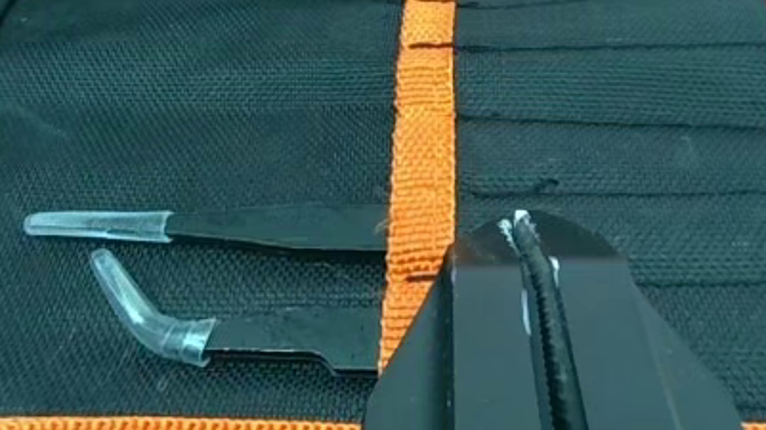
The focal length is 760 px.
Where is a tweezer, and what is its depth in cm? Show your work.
Location: (314, 228)
Endpoints: (23, 228), (384, 228)
Apparent size = 384 − 23 = 361 px
Actual size ≈ 5.8 cm
Distance from the camera = focal length × actual size ÷ apparent size = 760 × 5.8 ÷ 361 = 12.2 cm
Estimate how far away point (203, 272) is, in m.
0.111
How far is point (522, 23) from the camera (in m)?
0.140
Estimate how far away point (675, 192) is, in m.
0.115
